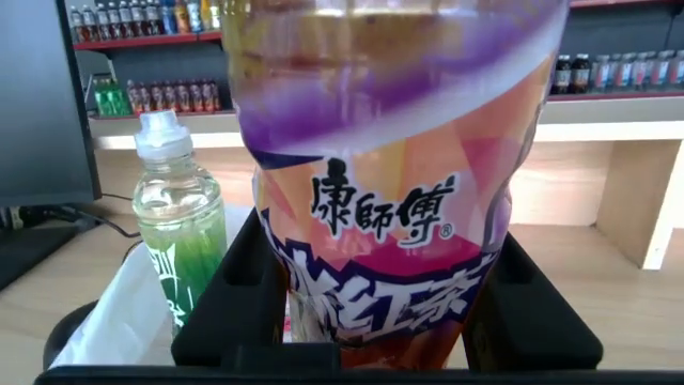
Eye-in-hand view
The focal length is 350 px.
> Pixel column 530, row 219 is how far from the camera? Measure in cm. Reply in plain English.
Roughly 53.8 cm.
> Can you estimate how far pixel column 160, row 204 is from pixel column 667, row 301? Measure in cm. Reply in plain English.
It's about 50.2 cm.
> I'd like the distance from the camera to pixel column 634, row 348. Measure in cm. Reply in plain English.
32.3 cm.
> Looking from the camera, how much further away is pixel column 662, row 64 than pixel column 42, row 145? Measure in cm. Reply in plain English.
Around 126.7 cm deeper.
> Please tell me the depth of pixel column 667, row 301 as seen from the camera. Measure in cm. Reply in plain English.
I'd estimate 37.5 cm.
